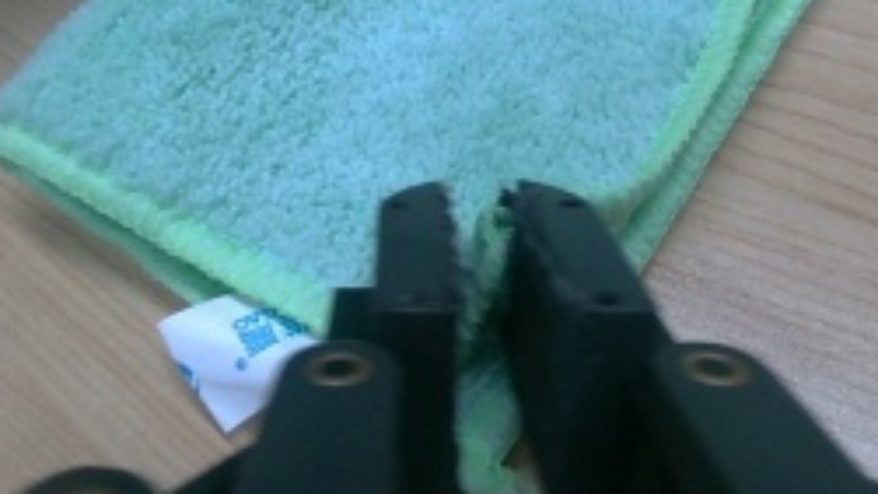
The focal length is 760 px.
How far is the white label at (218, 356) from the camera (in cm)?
10.5
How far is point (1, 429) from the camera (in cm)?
13.1
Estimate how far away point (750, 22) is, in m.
0.128
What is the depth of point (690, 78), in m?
0.116
